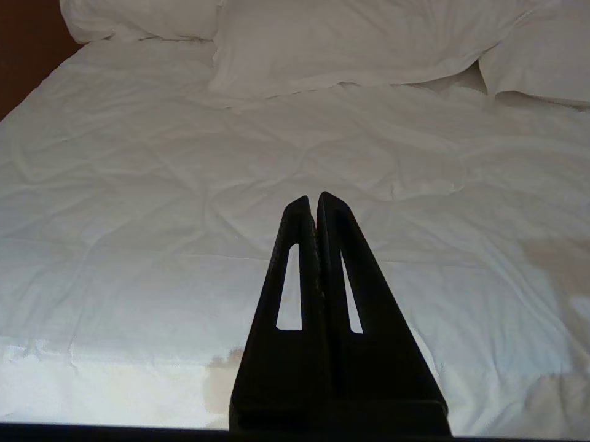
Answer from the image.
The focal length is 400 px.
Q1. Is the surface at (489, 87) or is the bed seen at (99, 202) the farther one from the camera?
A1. the surface at (489, 87)

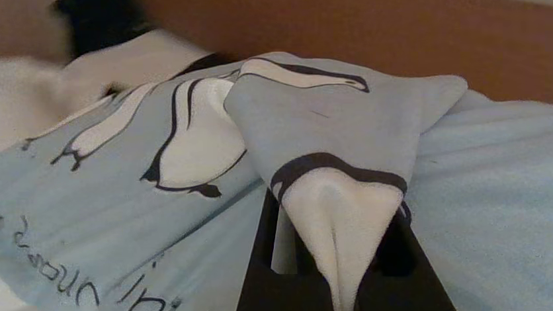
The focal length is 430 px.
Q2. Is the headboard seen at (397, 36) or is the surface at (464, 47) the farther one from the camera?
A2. the headboard seen at (397, 36)

